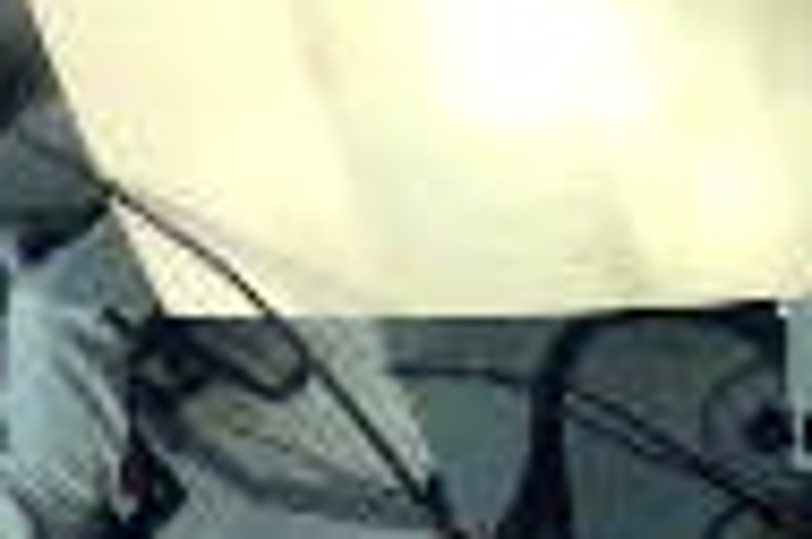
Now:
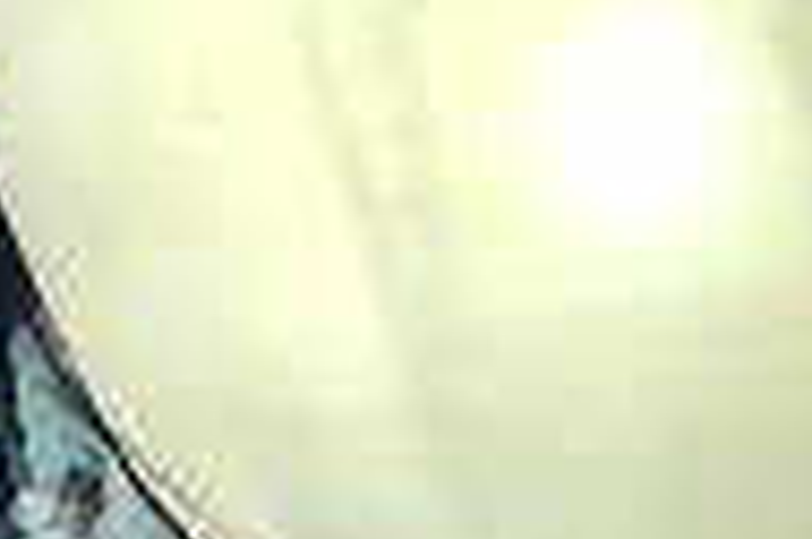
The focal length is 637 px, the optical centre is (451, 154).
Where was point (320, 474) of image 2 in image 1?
[321, 97]
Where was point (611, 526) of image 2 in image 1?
[523, 59]
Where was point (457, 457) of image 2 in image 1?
[429, 36]
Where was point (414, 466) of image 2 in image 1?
[398, 55]
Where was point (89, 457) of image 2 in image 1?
out of view
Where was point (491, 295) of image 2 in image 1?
out of view
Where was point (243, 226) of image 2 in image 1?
out of view
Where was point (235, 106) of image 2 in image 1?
out of view
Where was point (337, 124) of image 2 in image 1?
out of view
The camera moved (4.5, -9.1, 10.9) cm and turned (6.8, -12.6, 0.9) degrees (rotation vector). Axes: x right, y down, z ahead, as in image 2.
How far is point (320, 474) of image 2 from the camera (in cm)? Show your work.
In image 1: (321, 97)
Lens distortion: too large to triangulate
Depth by eye ≈ 18.4 cm
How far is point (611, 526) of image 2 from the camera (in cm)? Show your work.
In image 1: (523, 59)
Lens distortion: too large to triangulate
Depth by eye ≈ 12.6 cm
